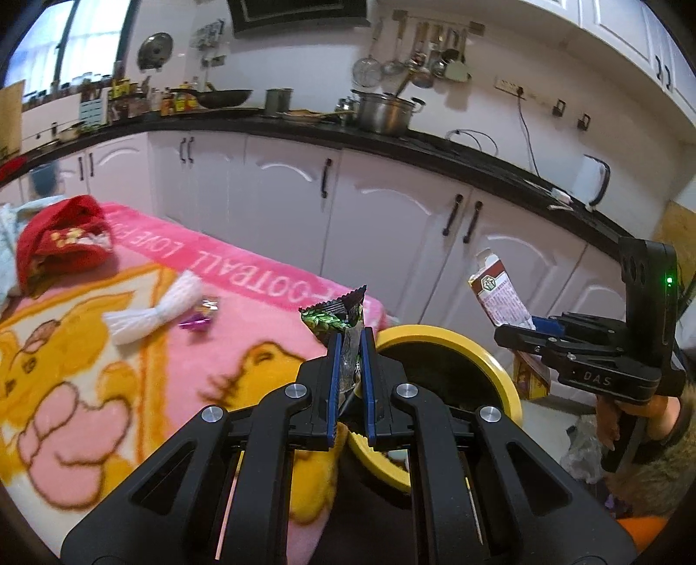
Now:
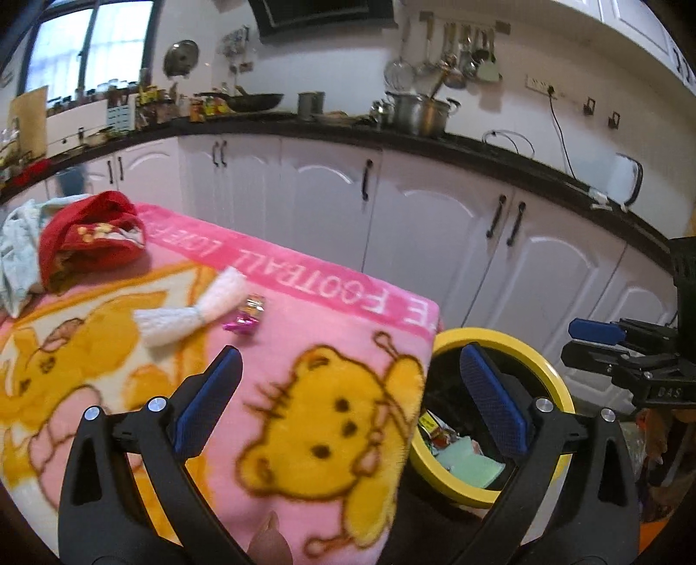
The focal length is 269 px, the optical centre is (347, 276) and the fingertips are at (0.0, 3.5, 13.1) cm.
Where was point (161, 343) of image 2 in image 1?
[127, 341]
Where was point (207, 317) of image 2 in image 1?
[167, 316]
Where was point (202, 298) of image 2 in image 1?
[163, 299]
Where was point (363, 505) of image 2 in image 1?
[300, 485]
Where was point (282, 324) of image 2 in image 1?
[234, 322]
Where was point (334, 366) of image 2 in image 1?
[277, 360]
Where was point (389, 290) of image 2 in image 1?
[334, 289]
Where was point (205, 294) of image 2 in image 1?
[166, 295]
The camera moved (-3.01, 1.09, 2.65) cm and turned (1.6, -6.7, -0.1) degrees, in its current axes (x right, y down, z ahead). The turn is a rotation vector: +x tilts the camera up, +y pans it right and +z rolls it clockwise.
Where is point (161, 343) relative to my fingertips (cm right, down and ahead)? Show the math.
In image 1: (127, 341)
Lens distortion: too large to triangulate
Depth ≈ 21.0 cm
Right of the camera ≈ -18.3 cm
Down from the camera ≈ 6.6 cm
From the fingertips = (right, down, depth) - fingertips = (-18.3, 6.6, 21.0) - (0.0, 3.5, 13.1) = (-18.3, 3.1, 7.9) cm
If I closed now, would that point be between the fingertips? no
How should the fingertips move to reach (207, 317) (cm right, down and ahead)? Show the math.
In image 1: (167, 316)
Lens distortion: too large to triangulate
Depth ≈ 24.7 cm
Right of the camera ≈ -14.4 cm
Down from the camera ≈ 4.2 cm
From the fingertips = (right, down, depth) - fingertips = (-14.4, 4.2, 24.7) - (0.0, 3.5, 13.1) = (-14.4, 0.7, 11.6) cm
If I closed now, would that point be between the fingertips? no
